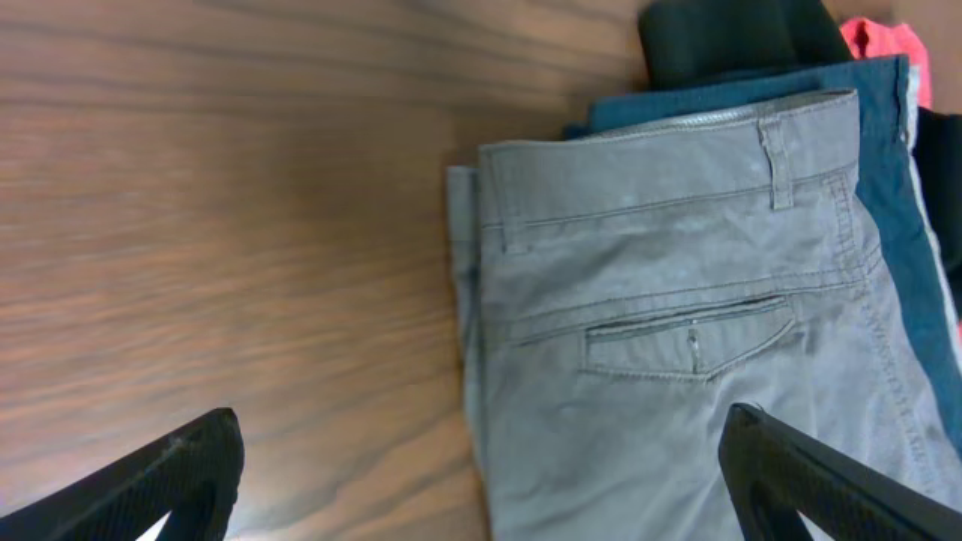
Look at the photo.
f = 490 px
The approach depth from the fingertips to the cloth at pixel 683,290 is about 13.2cm.
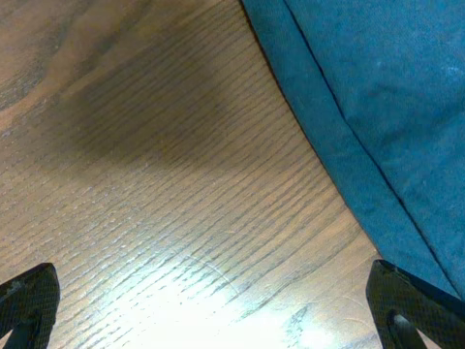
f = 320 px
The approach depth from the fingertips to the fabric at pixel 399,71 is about 11.8cm.
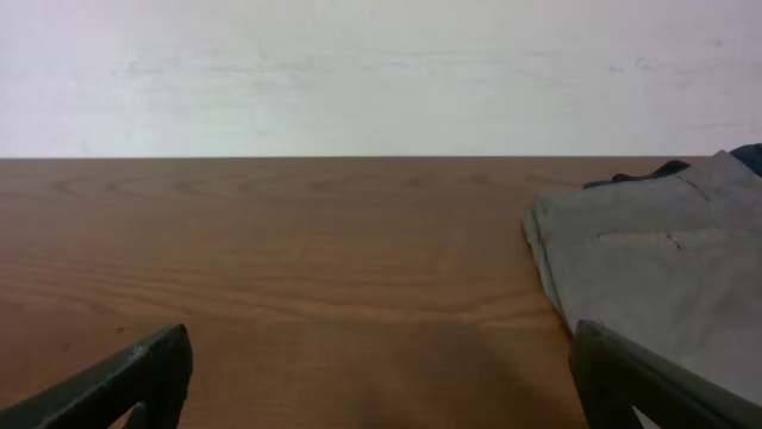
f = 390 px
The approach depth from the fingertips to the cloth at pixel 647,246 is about 21.0cm.
